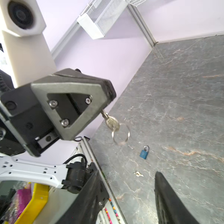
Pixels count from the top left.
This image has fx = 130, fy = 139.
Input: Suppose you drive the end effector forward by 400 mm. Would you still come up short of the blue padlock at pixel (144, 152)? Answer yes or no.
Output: No.
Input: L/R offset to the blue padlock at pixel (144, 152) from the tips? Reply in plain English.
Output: Estimate: 65 mm right.
